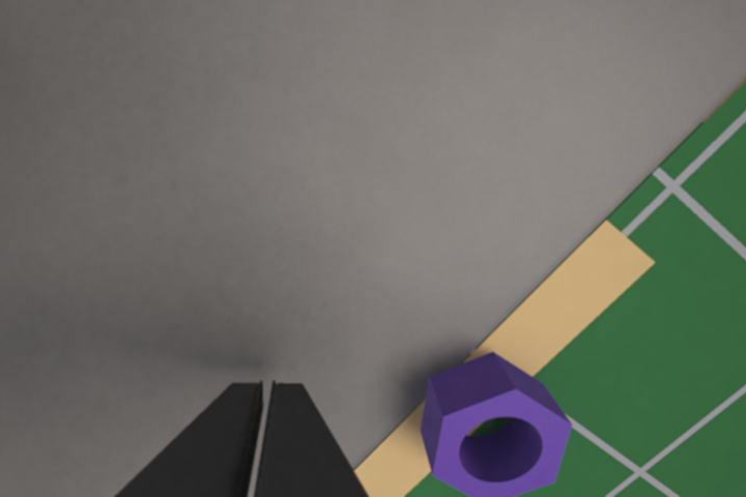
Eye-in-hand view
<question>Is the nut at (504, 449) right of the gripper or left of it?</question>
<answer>right</answer>
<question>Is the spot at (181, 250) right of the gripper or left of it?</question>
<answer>left</answer>
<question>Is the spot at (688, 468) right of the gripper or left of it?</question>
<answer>right</answer>
